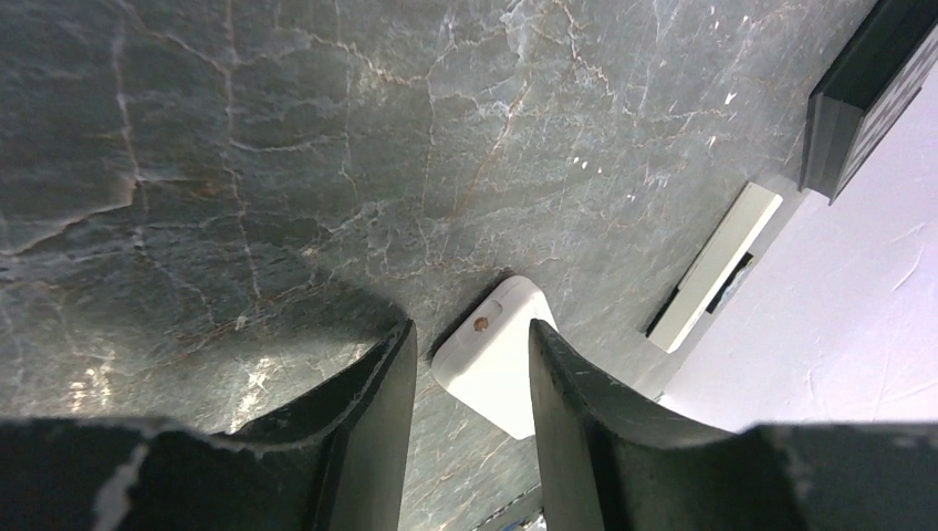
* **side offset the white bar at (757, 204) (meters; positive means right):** 0.22
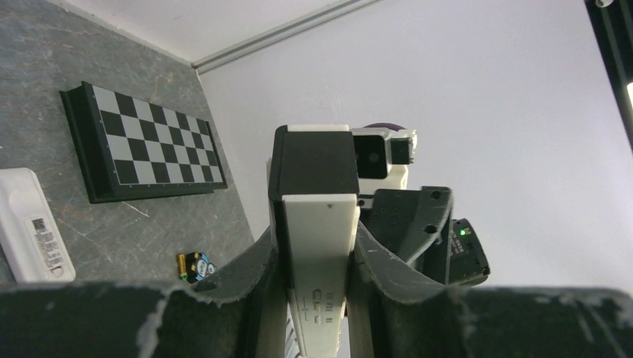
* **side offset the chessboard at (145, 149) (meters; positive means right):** -0.27
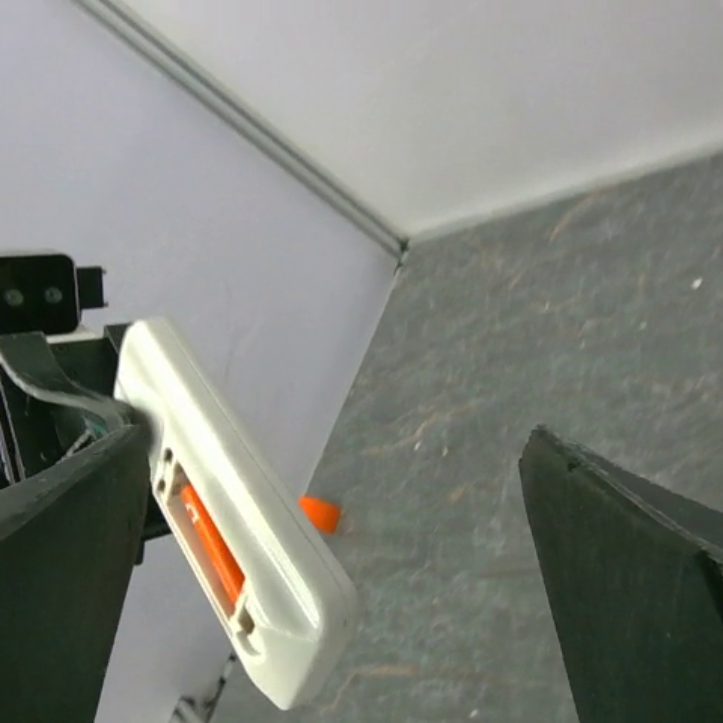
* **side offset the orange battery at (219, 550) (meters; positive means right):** -0.03
